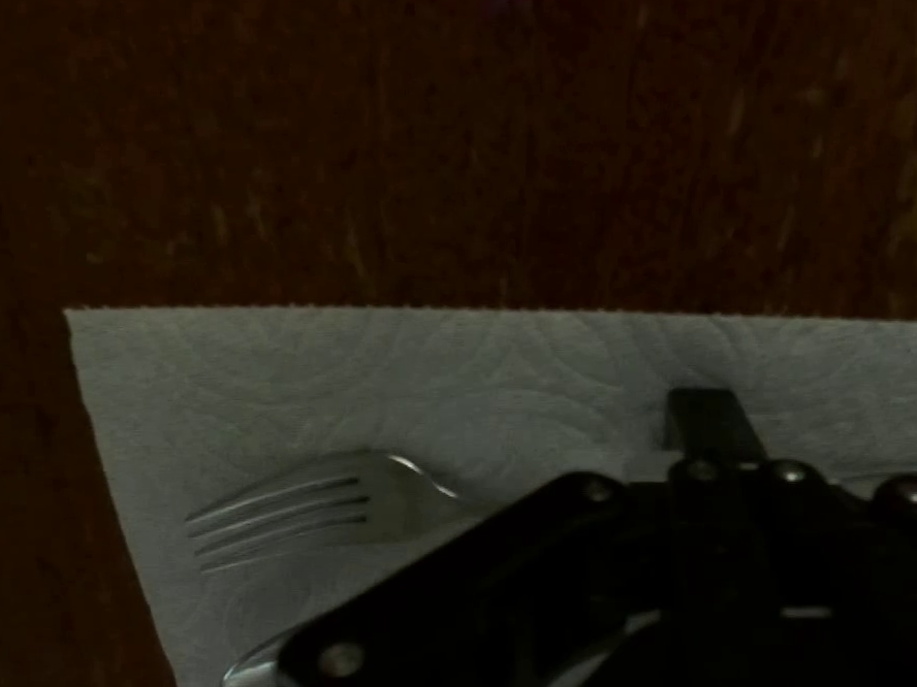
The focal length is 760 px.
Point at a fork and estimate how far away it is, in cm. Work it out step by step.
Position in the image: (360, 496)
Endpoints: (186, 527), (440, 484)
Size in pixels = √((440 − 186)² + (527 − 484)²) = 258 px
True size ≈ 6.4 cm
Depth = focal length × true size ÷ size in pixels = 760 × 6.4 ÷ 258 = 18.9 cm
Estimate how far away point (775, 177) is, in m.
0.147
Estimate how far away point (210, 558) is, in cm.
18.7
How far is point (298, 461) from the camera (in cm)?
17.5
